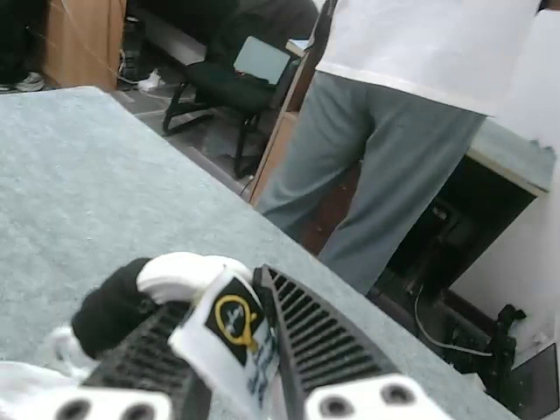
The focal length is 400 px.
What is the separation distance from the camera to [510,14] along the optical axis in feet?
2.117

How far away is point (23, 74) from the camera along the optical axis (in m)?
1.778

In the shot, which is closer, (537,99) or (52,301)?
(52,301)

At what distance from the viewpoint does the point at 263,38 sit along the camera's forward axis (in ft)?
6.000

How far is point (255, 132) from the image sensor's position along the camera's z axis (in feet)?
6.837

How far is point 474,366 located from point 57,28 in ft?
7.210

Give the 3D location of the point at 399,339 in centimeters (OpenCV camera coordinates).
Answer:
(16.4, 17.7, 52.8)

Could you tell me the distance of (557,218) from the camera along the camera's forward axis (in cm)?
139.1

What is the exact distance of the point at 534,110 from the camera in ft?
5.018

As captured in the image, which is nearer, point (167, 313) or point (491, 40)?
point (167, 313)

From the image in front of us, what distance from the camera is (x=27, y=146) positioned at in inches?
21.69

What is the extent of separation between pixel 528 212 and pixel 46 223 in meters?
1.553

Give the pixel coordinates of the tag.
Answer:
(229, 326)

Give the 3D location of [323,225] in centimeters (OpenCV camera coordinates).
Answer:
(17.0, 7.1, 141.1)

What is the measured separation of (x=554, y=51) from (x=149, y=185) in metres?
1.590

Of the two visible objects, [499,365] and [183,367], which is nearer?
[183,367]

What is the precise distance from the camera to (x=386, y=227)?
3.149ft

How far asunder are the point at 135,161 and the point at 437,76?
0.538 m
